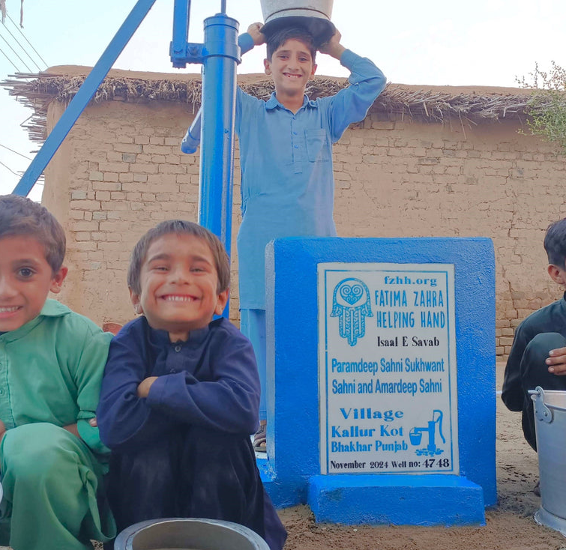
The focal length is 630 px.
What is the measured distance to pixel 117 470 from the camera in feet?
5.32

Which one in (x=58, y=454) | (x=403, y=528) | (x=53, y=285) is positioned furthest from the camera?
(x=403, y=528)

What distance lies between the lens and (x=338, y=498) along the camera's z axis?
2.19m

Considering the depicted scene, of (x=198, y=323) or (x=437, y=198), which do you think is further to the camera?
(x=437, y=198)

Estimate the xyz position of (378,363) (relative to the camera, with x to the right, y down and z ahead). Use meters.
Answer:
(0.37, 0.34, 2.40)

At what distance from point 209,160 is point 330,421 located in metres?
1.20

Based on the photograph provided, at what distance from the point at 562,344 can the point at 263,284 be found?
137 centimetres

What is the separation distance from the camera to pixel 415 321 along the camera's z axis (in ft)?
7.90

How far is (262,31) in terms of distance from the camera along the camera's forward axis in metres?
3.20

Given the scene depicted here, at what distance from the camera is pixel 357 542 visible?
80.0 inches

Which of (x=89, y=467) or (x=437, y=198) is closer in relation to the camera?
(x=89, y=467)

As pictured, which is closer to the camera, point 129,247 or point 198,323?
point 198,323

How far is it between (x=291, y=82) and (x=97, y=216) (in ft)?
15.3

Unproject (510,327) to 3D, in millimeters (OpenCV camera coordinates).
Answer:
(2899, 674, 7922)

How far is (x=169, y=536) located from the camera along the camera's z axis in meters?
1.42

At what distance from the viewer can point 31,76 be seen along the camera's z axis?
285 inches

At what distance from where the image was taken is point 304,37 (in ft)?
10.3

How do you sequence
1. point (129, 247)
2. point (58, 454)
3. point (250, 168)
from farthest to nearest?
point (129, 247) → point (250, 168) → point (58, 454)

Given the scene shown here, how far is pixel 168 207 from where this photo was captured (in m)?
7.48

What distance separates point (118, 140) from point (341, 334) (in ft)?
19.0

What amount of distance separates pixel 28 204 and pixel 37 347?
0.38 m

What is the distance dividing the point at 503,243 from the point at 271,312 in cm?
630

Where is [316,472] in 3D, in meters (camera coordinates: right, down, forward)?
(0.13, 0.74, 2.33)
